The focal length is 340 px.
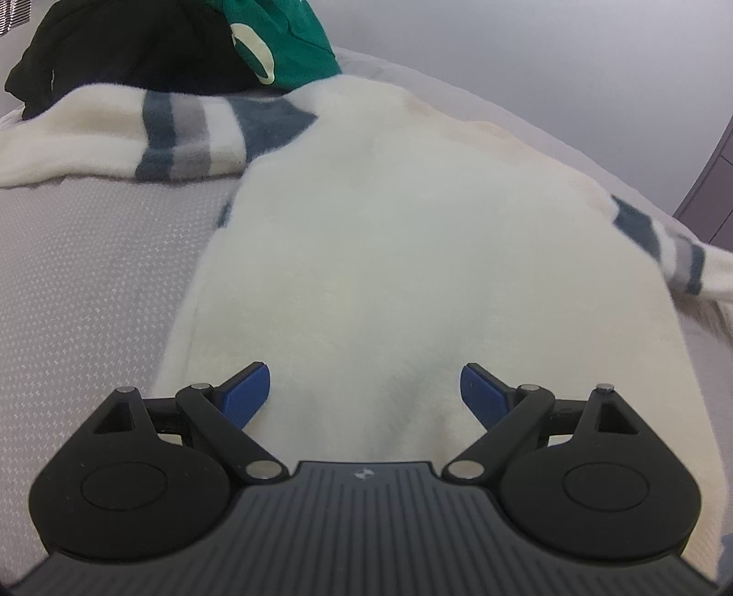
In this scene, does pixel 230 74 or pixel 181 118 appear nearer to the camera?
pixel 181 118

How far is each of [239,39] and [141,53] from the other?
13.9 cm

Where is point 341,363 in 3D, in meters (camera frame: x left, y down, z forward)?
(0.016, 0.048, 0.186)

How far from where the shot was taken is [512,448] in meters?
0.065

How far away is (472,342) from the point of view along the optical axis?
0.733 feet

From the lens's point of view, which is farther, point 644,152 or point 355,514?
point 644,152

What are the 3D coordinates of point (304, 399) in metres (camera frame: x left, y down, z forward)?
(0.034, 0.063, 0.167)

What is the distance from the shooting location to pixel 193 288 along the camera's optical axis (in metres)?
0.190

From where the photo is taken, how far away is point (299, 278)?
0.708ft

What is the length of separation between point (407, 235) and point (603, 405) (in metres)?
0.211

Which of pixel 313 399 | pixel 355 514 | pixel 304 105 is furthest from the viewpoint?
pixel 304 105

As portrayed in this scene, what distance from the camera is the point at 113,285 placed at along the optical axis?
182mm

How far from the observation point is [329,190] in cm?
27.7

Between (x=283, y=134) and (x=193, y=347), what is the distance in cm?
23.0

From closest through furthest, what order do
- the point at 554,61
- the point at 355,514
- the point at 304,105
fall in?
the point at 355,514
the point at 304,105
the point at 554,61

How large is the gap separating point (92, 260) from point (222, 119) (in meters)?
0.191

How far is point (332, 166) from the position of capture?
0.297 m

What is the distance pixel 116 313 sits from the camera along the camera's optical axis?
0.560ft

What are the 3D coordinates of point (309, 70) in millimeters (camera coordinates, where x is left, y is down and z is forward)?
(100, -336, 472)

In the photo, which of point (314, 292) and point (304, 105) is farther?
point (304, 105)

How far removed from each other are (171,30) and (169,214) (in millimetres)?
293

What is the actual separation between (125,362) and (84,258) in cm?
10.3

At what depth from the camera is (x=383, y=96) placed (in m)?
0.407
